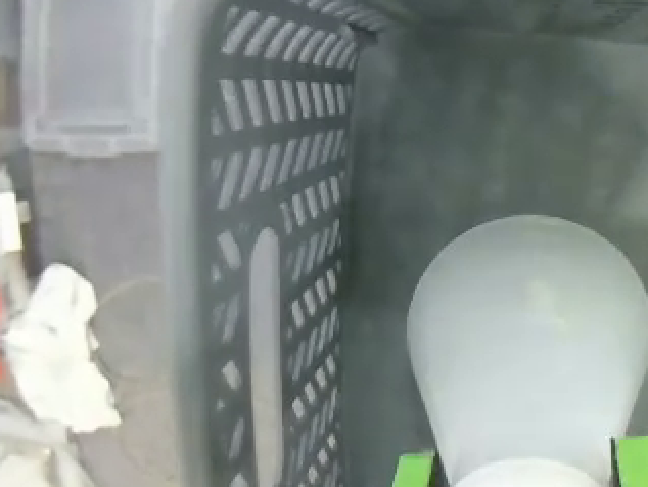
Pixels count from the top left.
- Work out how far the point at (528, 252) is from the camera's viewpoint. Round it.
- Around 21 centimeters.
- How far is the point at (591, 48) from where the picture was taken? Round it.
- Around 24 centimeters.
- How far off is the point at (227, 148) from the point at (591, 48)? Round it.
- Around 14 centimeters.
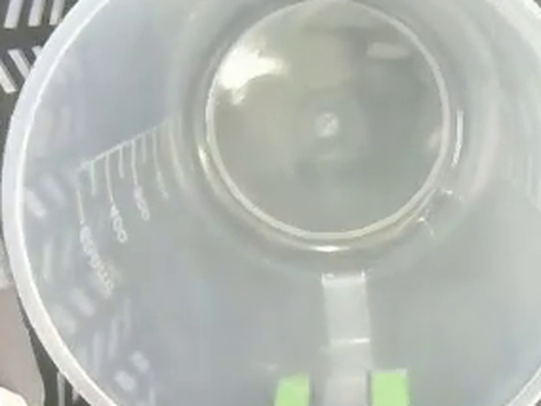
- Work out how far the point at (275, 113) is from the camera's viewpoint. Round it.
- Around 19 centimeters.
- How far is the point at (402, 279) from where the picture was taken? Round it.
- Around 18 centimeters.
- How far off is the point at (423, 220) from the point at (402, 279)? Round it.
- Around 2 centimeters.
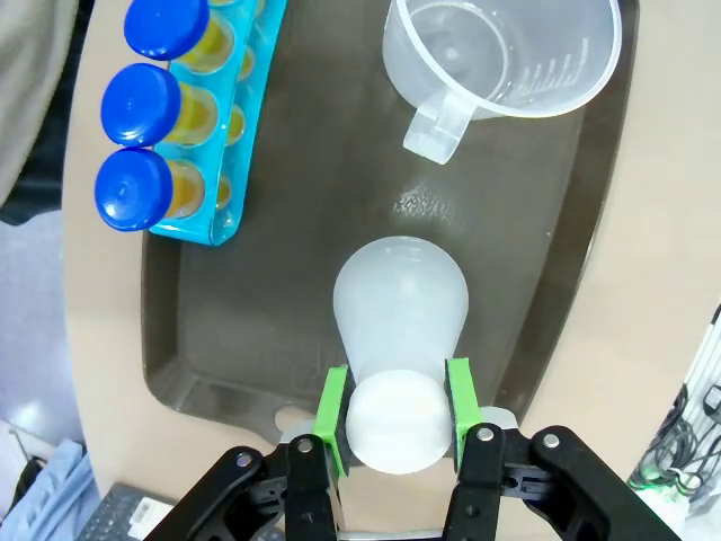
- Work out how far the point at (657, 307) is from the camera's viewpoint. Round it.
- Around 30 centimeters.
- How far is the point at (259, 478) from where the picture was taken? Round it.
- Around 10 centimeters.
- How far off is the point at (123, 396) from the point at (259, 478)? Round it.
- Around 28 centimeters.
